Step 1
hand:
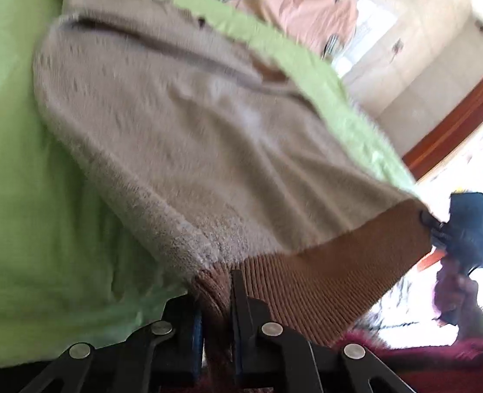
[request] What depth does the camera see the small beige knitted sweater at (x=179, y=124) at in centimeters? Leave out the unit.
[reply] 23.0
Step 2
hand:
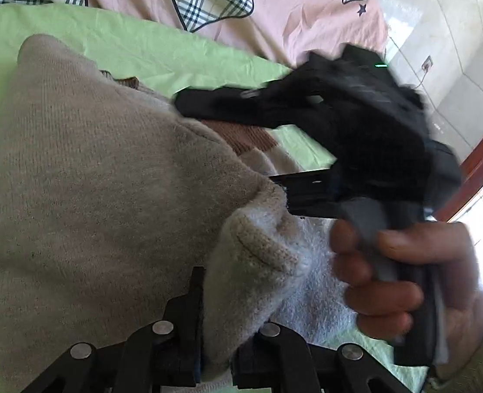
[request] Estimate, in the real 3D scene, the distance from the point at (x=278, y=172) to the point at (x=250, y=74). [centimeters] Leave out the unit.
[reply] 26.8
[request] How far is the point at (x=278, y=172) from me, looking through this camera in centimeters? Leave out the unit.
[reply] 29.3
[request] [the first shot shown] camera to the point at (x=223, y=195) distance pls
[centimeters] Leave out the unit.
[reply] 20.0
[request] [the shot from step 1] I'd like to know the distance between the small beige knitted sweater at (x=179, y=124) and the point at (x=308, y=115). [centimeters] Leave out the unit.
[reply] 30.6
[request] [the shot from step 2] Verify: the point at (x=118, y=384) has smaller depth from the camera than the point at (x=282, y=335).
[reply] Yes
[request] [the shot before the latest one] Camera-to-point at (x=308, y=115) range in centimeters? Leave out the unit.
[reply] 46.5
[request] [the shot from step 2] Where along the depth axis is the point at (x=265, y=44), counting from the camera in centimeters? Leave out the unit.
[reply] 49.9
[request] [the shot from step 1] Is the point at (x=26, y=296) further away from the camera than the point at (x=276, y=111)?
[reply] No
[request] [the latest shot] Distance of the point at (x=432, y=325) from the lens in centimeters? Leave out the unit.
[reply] 10.8
